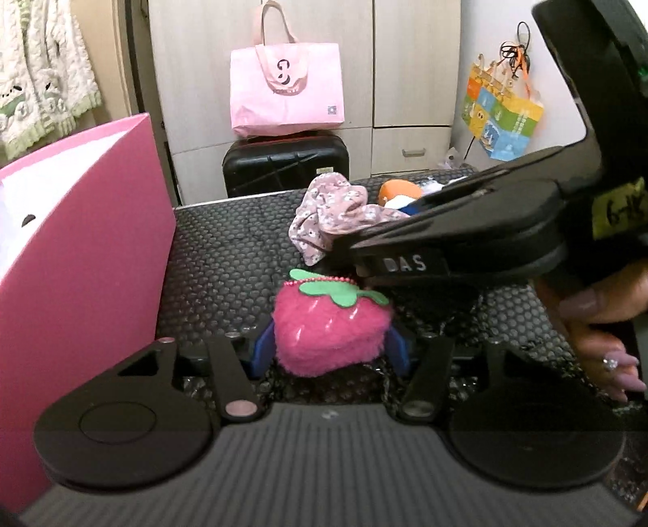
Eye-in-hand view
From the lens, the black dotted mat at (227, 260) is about 224 millimetres away.
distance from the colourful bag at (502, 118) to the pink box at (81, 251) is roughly 835 millimetres
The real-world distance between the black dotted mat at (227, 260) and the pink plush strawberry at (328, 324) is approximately 127 millimetres.
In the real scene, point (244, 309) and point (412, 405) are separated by 145 millimetres, point to point.
